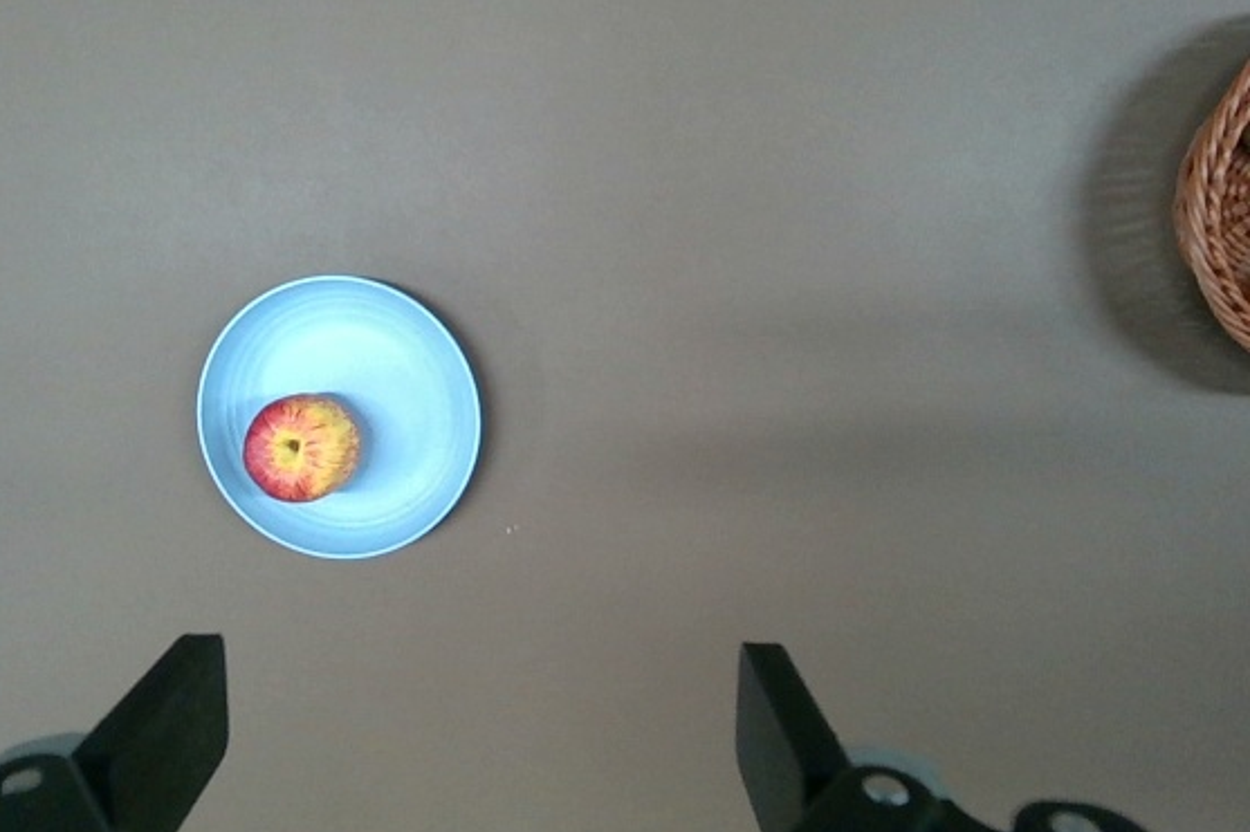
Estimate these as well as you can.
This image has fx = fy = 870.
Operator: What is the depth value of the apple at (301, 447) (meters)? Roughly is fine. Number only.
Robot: 0.56
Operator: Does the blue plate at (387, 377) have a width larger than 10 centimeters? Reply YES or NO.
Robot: YES
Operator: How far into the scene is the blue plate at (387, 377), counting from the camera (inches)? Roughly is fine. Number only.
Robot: 24
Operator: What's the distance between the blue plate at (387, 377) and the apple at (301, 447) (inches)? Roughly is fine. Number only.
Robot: 3
